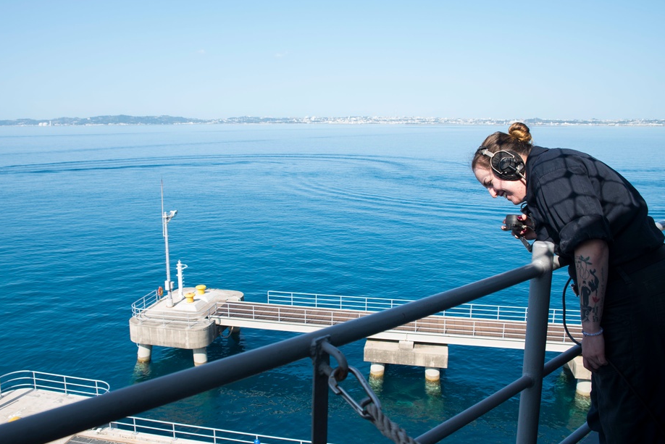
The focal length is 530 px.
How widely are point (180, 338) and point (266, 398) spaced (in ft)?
18.5

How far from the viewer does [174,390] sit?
3.34 ft

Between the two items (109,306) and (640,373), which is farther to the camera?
(109,306)

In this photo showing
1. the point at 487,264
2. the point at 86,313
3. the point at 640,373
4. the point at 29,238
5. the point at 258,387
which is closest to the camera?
the point at 640,373

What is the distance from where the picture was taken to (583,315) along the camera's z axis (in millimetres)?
2218

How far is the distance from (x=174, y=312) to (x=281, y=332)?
5695 mm

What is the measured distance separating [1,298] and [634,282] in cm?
3537

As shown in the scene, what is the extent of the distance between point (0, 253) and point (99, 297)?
13470 millimetres

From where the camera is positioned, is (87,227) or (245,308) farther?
(87,227)

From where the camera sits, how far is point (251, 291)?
31.8 metres

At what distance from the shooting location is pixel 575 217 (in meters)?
2.15

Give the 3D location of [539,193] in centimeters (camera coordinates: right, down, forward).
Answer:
(90, -13, 228)

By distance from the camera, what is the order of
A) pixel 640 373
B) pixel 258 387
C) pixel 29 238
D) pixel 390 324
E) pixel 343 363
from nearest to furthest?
pixel 343 363 → pixel 390 324 → pixel 640 373 → pixel 258 387 → pixel 29 238

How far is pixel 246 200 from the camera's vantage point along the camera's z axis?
6018 cm

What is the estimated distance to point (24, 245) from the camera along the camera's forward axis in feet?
136

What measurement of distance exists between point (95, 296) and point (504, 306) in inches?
906

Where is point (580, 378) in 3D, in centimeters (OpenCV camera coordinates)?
(1042, 657, 2197)

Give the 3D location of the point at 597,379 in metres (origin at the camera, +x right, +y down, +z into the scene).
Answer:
(1.21, 0.72, 2.38)

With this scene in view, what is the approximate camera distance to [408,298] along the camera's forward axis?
97.7ft

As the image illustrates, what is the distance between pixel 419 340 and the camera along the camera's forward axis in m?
23.6

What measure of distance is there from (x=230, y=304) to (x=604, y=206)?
26.0 m

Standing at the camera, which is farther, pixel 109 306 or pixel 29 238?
pixel 29 238

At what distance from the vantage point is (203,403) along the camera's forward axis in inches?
864
